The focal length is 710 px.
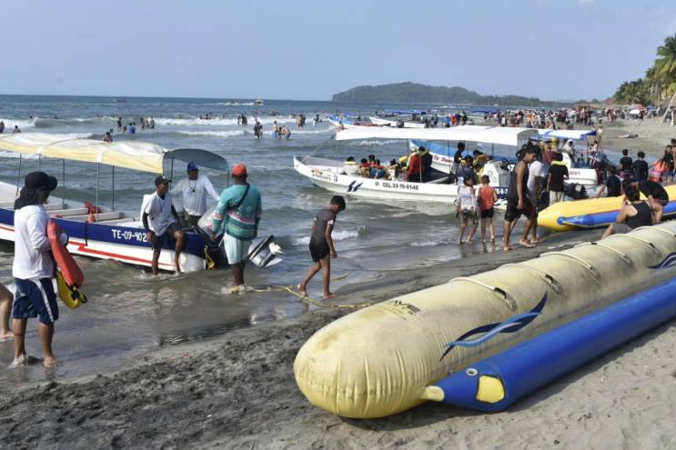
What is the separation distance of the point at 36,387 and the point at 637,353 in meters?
5.38

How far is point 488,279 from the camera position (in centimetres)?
596

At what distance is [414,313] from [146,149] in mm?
8626

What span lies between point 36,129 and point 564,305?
201ft

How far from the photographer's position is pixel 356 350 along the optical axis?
15.9ft

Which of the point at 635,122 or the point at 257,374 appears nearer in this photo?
the point at 257,374

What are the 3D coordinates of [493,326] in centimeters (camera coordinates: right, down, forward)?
(119, 78, 552)

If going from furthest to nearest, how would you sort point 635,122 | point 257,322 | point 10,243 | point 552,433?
point 635,122 → point 10,243 → point 257,322 → point 552,433

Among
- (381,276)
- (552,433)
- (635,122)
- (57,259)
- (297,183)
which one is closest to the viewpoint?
(552,433)

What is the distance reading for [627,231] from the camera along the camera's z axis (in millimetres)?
9062

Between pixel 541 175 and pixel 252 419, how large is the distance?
1047 centimetres

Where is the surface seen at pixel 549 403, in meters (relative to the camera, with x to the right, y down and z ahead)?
(1.56, 1.31, 5.35)

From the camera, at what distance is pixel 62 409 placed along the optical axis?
5.85 m

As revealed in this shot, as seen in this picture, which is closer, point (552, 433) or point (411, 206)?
point (552, 433)

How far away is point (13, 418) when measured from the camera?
5714 mm

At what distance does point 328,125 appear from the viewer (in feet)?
247

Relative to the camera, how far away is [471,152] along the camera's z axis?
95.8 ft

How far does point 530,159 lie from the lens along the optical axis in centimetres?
1272

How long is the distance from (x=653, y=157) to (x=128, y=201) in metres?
24.6

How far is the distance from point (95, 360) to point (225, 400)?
243cm

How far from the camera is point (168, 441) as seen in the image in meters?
5.17

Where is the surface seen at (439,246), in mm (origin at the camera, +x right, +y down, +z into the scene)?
(2091, 444, 14707)
